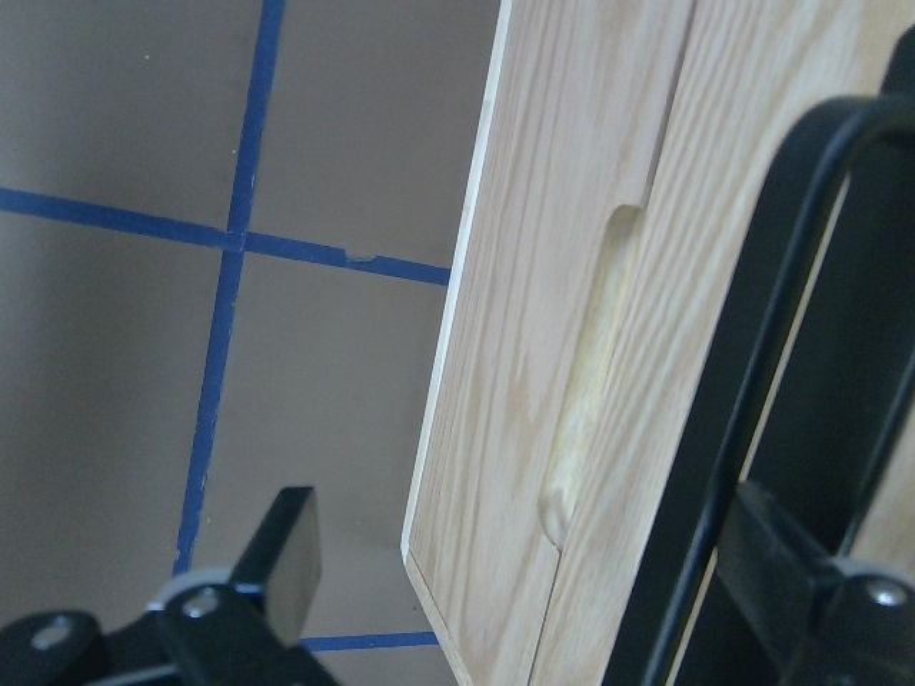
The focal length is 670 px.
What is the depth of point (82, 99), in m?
0.288
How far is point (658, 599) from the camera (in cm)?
13.8
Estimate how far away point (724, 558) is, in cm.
14.3
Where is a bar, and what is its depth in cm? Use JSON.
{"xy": [715, 429], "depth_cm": 12.7}
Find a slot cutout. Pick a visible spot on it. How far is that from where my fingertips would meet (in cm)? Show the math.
Where the fingertips would meet: at (517, 503), depth ≈ 15.9 cm
Slot cutout: at (586, 372), depth ≈ 23.6 cm
Ahead = object depth - fingertip depth = 23.6 - 15.9 = 7.7 cm
Right of the fingertips ≈ 3.0 cm
Down from the fingertips ≈ -2.7 cm
Distance = sqrt(ahead^2 + right^2 + down^2) = sqrt(7.7^2 + 3.0^2 + (-2.7)^2) = 8.7 cm
